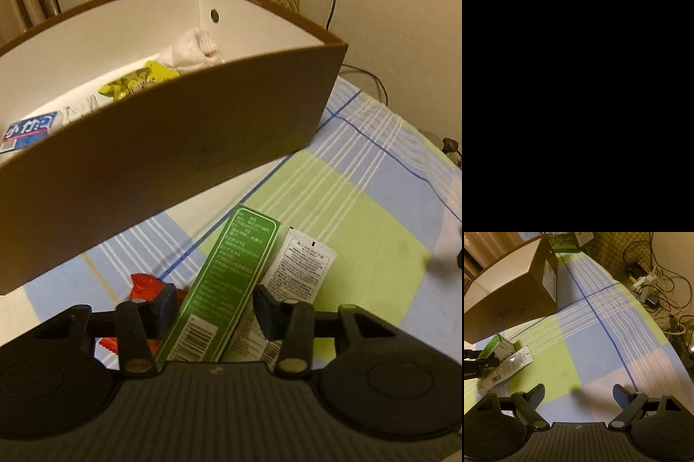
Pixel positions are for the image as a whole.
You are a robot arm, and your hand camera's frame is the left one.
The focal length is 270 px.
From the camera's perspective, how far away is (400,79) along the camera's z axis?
56.3 centimetres

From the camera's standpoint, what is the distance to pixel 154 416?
0.043 m

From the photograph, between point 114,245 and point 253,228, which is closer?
point 253,228

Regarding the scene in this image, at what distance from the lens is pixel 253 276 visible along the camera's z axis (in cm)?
14.2

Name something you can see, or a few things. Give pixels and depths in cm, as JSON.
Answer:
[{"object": "green carton", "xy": [223, 285], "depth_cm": 13.9}, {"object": "red packet", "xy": [144, 285], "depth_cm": 17.7}, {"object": "brown open box", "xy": [151, 149], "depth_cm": 14.4}, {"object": "yellow packet", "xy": [137, 80], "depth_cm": 25.3}, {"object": "white tube", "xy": [297, 274], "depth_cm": 19.2}, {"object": "checked tablecloth", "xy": [347, 213], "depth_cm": 22.2}]

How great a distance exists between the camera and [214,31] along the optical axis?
0.274 m

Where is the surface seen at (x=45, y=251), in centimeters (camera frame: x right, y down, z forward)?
(-13.8, 1.6, 16.3)

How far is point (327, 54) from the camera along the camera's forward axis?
0.141 metres

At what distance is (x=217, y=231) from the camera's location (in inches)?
8.27

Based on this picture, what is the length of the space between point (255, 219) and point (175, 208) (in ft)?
0.280

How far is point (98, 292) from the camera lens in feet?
0.603

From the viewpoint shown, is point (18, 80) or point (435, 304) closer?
point (435, 304)

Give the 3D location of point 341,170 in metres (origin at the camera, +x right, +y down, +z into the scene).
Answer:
(0.109, -0.059, 0.241)

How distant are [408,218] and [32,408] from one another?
0.958 feet

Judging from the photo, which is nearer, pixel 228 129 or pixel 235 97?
pixel 235 97

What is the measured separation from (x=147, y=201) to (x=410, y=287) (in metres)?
0.233

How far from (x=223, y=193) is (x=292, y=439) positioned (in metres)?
0.200

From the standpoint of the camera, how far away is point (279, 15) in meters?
0.174
